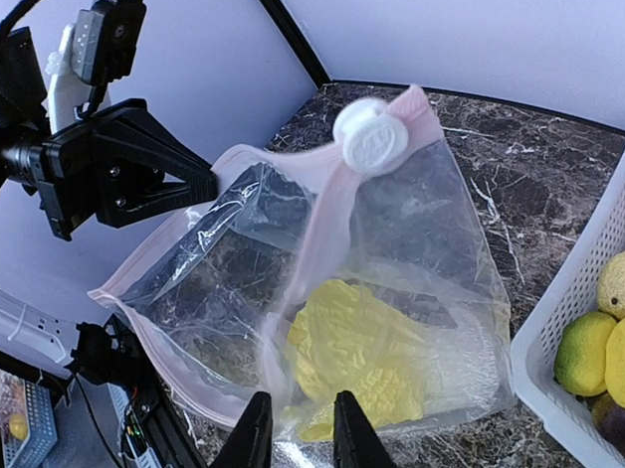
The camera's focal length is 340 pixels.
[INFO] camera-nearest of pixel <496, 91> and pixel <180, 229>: pixel <180, 229>
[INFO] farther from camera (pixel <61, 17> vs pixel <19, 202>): pixel <19, 202>
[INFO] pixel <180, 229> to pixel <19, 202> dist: 56.0 centimeters
